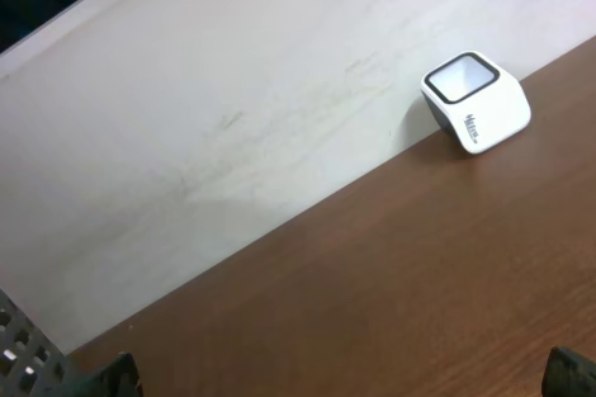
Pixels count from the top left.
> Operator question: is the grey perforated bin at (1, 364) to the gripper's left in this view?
yes
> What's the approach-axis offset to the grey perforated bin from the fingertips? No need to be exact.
around 170 mm
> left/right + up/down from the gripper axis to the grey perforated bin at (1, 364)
left: 271 mm, down: 167 mm
